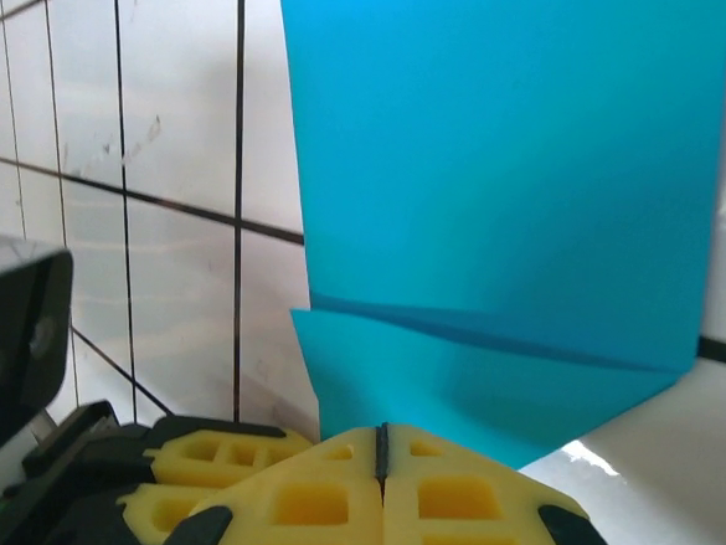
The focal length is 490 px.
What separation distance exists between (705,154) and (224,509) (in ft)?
0.290

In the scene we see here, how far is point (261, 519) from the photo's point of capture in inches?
2.44

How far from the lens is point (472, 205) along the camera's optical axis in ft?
0.349

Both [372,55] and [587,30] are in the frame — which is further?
[372,55]

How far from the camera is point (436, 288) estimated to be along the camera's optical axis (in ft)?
0.378

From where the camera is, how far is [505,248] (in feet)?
0.334

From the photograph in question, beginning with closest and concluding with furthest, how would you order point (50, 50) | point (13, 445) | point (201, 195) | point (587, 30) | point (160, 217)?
1. point (587, 30)
2. point (13, 445)
3. point (201, 195)
4. point (160, 217)
5. point (50, 50)

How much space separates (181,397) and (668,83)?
21.5 centimetres

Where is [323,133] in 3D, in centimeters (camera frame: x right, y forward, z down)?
(-1.1, 13.5, -3.8)

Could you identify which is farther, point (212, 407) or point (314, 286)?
point (212, 407)

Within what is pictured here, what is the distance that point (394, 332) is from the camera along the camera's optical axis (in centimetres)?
12.5

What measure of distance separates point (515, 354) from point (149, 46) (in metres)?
0.191

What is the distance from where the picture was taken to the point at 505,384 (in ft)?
0.344

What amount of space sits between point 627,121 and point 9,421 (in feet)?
0.479

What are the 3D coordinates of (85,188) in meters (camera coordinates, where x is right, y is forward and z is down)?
(-0.156, 0.276, -0.047)

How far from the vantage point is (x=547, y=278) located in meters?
0.096

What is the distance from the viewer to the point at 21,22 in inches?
12.51

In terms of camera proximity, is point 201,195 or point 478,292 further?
point 201,195

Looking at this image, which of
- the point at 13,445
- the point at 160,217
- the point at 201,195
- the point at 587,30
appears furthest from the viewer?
the point at 160,217

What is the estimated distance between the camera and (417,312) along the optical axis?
0.120m

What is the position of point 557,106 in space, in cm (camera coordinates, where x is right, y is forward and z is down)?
(3.7, 9.1, -3.1)

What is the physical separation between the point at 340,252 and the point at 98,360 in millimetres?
233

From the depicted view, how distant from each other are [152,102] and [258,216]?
8.7 centimetres
